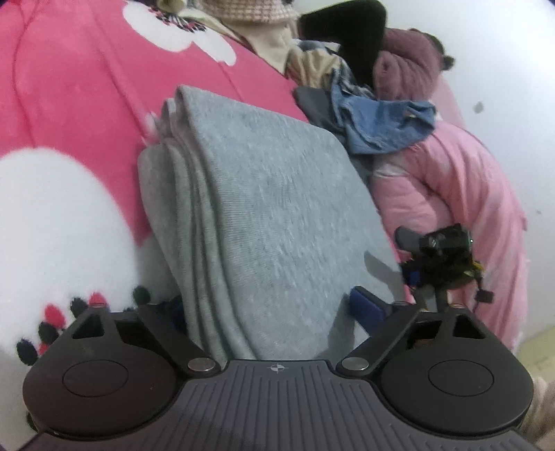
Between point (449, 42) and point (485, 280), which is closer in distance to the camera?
point (485, 280)

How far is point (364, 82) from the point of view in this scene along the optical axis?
74.3cm

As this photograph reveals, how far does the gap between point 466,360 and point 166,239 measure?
0.123 metres

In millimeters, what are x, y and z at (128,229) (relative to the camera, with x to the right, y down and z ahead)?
(-76, 0, 115)

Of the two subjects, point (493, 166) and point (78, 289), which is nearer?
point (78, 289)

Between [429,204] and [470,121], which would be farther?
[470,121]

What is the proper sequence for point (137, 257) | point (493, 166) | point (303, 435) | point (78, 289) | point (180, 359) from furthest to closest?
1. point (493, 166)
2. point (137, 257)
3. point (78, 289)
4. point (180, 359)
5. point (303, 435)

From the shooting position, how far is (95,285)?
92mm

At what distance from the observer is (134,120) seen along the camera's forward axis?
13.9cm

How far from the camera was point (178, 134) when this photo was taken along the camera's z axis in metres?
0.111

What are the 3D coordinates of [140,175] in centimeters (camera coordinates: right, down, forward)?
(-7.2, -2.8, 11.9)

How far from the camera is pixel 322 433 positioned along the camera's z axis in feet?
0.130

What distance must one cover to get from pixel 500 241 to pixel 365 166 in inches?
13.97

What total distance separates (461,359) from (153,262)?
5.34 inches

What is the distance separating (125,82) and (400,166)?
19.46 inches

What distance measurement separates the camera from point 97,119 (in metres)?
0.116

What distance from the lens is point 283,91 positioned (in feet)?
1.281

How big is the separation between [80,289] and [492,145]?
1.739 m

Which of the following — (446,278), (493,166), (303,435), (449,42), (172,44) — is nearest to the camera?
(303,435)

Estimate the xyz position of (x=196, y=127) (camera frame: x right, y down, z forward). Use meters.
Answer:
(-0.037, -0.046, 0.107)

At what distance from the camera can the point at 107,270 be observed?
0.099 meters

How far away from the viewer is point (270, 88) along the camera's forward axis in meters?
0.348

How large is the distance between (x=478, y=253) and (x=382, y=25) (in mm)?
792
